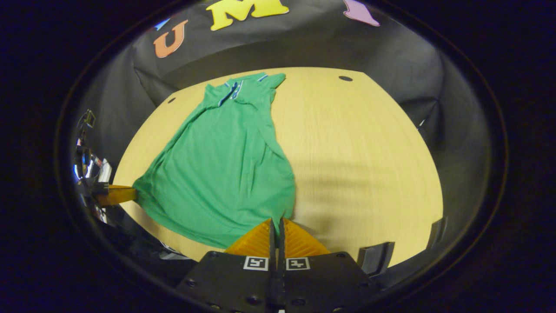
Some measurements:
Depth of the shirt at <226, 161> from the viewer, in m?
0.241
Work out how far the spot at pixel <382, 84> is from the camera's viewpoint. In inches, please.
16.0
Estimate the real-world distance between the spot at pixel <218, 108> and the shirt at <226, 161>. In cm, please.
21.5
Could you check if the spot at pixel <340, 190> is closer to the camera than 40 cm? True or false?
true
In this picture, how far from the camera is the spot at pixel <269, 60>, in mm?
463
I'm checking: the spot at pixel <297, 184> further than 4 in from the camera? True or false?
true
